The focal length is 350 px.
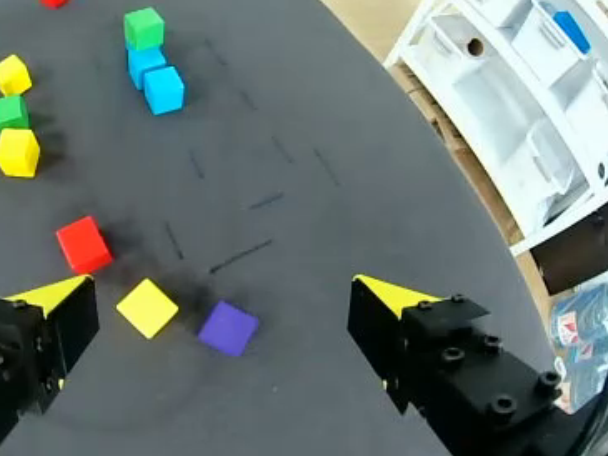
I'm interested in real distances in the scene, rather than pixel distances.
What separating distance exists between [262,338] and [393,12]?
7.288ft

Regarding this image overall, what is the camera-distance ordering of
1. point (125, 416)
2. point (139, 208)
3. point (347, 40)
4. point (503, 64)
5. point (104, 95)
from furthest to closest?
point (503, 64) → point (347, 40) → point (104, 95) → point (139, 208) → point (125, 416)

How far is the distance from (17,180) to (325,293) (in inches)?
11.12

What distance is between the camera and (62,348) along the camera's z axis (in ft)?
0.251

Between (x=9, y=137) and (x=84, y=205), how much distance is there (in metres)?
0.090

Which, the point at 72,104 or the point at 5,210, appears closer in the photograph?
the point at 5,210

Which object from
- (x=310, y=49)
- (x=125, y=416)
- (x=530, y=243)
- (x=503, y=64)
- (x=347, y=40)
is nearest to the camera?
(x=125, y=416)

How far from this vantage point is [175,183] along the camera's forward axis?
281 mm

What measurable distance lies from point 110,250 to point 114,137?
107mm

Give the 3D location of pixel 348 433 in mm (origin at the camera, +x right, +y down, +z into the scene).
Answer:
(45, 174, 259)

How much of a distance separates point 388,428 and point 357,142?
0.287 m

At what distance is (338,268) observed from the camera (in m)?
0.307

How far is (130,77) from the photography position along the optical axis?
30.0 cm

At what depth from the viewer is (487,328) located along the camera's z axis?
77 millimetres

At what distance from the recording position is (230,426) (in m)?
0.231

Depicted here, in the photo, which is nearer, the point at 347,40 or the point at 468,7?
the point at 347,40

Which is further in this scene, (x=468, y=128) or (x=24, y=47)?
(x=468, y=128)

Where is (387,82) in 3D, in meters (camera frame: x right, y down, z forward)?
(0.115, -0.184, 0.425)

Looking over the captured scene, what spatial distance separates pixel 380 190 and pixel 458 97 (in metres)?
1.367

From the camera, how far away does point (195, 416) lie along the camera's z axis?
22.5 cm

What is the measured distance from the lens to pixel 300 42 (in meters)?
0.401

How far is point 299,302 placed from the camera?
28.4 centimetres

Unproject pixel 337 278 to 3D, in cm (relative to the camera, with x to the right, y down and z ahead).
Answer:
(2.9, 4.4, 30.3)
